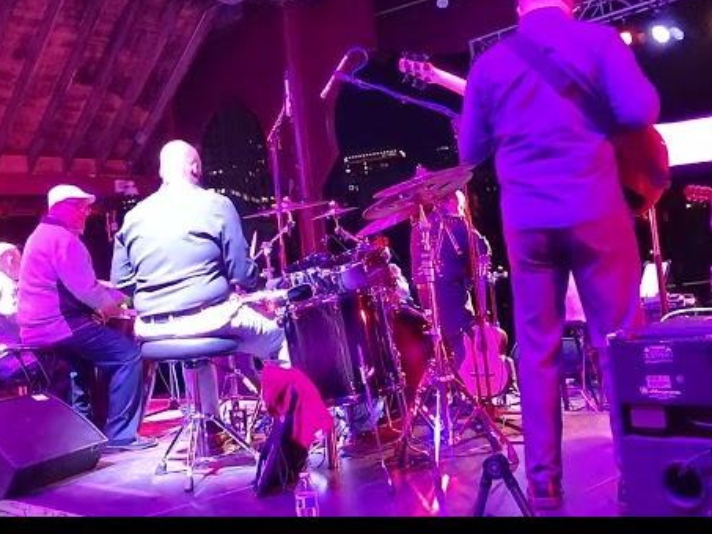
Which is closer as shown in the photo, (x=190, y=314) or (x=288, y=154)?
(x=190, y=314)

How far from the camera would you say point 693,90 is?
355 inches

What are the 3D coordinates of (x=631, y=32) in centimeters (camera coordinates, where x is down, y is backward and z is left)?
(-243, -838, -283)

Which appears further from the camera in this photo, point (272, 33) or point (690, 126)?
point (272, 33)

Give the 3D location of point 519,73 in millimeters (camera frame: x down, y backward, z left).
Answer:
(-635, -2640, -533)

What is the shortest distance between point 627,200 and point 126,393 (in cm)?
328

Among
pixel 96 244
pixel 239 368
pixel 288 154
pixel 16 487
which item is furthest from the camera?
pixel 96 244

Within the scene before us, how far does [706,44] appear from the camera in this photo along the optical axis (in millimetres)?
8910

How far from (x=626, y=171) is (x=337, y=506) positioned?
1.61m

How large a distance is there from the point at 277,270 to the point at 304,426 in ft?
17.6

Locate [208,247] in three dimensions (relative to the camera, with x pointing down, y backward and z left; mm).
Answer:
(-95, -3875, 719)

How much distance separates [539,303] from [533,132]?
56 centimetres

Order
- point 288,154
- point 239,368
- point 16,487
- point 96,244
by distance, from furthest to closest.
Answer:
point 96,244 > point 288,154 > point 239,368 > point 16,487

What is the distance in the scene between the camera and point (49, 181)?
392 inches

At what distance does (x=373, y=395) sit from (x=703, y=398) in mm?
1921

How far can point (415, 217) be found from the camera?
163 inches

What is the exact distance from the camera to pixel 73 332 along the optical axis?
4.73 m

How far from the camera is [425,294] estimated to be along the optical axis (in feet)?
14.8

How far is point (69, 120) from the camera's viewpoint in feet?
31.9

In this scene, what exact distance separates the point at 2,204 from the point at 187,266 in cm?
737

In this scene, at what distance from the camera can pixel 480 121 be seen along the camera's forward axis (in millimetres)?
2774

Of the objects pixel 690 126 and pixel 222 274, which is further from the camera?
pixel 690 126

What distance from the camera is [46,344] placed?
4737mm
